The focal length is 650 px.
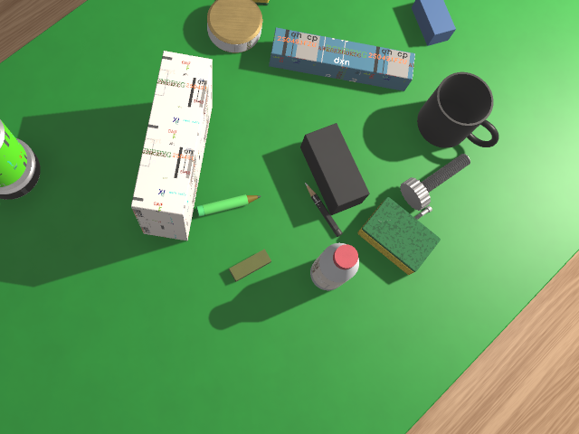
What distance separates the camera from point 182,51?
1000 mm

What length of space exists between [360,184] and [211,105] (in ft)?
0.818

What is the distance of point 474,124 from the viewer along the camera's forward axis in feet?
3.033

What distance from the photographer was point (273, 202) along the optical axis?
37.73 inches

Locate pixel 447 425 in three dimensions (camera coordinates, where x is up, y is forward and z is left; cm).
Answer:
(-56.7, 178.0, -42.9)

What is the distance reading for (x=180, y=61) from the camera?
82.8 centimetres

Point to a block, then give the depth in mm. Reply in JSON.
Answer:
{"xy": [250, 265], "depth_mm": 918}

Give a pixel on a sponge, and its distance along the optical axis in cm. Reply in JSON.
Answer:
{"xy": [399, 236], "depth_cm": 93.3}

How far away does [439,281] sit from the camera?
37.74 inches

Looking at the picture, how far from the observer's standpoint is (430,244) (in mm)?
935

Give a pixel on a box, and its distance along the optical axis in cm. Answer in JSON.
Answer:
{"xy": [334, 169], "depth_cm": 92.4}

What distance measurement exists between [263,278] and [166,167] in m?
0.233

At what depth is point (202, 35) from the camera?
1.010 metres

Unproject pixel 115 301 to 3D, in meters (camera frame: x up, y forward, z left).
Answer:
(-0.118, 0.897, 0.243)

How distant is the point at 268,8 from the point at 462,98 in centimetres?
33.7

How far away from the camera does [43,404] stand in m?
0.854

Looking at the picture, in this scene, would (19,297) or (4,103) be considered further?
(4,103)

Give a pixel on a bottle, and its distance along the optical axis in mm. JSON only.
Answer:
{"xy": [335, 266], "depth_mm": 826}

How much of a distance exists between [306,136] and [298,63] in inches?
5.21
